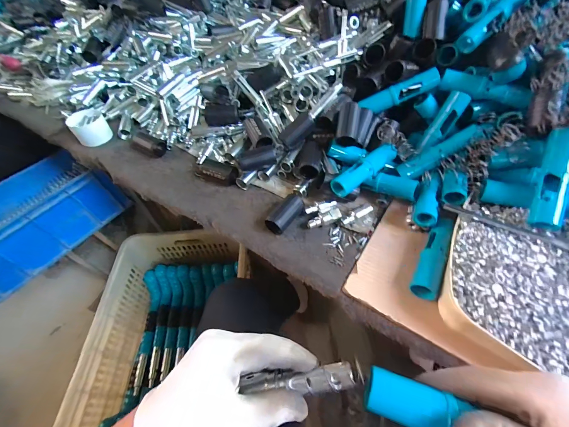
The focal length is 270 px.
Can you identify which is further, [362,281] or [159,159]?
[159,159]

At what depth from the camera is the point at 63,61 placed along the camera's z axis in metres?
0.720

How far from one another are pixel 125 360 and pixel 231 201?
599 millimetres

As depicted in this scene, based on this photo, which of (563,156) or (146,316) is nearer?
(563,156)

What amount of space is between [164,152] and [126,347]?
555 mm

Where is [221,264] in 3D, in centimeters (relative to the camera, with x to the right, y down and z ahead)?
(-20.5, 16.5, 87.7)

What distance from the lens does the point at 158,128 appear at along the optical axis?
0.581m

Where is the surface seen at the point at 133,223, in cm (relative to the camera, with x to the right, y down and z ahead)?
(-64.5, 4.2, 114.9)

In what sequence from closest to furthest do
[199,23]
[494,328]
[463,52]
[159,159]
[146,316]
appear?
1. [494,328]
2. [463,52]
3. [159,159]
4. [199,23]
5. [146,316]

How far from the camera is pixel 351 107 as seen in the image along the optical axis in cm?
42.4

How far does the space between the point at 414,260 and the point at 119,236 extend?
1106mm

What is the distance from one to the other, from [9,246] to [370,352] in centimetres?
95.8

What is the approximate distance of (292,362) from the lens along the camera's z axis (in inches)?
8.42

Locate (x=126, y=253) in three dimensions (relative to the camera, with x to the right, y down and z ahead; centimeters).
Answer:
(-45.1, 11.6, 77.3)

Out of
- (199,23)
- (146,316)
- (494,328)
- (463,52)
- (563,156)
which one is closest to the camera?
(494,328)

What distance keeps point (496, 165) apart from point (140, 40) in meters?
0.812

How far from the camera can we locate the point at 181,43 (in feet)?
2.218

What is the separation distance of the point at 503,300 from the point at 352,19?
50.5 cm

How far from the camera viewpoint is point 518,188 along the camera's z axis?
0.361 meters

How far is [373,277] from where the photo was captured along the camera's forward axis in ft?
1.168

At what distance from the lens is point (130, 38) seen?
2.255ft

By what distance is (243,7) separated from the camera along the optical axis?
2.414 feet
